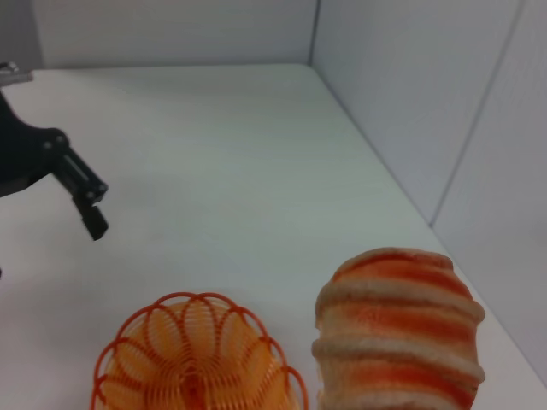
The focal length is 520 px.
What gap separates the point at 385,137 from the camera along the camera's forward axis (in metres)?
0.61

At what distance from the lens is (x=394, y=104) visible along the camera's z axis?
1.907 ft

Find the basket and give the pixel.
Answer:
(196,355)

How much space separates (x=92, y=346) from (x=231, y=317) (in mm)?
112

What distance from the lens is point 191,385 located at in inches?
14.76

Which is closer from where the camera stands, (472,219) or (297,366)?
(297,366)

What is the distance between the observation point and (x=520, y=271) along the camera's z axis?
0.43 m

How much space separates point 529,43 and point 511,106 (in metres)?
0.05

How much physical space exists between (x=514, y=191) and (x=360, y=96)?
0.29m

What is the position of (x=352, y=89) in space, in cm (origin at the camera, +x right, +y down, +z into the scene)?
(9.6, -15.3, 67.9)

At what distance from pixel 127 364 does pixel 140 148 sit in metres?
0.30

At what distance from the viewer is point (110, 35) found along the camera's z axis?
2.327ft

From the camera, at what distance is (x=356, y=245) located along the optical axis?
1.718 feet

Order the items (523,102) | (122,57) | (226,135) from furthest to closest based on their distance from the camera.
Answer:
(122,57)
(226,135)
(523,102)

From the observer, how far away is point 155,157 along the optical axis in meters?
0.60

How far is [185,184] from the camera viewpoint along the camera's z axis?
1.856 feet

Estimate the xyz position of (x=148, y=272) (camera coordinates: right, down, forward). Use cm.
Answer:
(-11.8, 5.9, 46.8)

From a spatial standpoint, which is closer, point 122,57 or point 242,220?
point 242,220
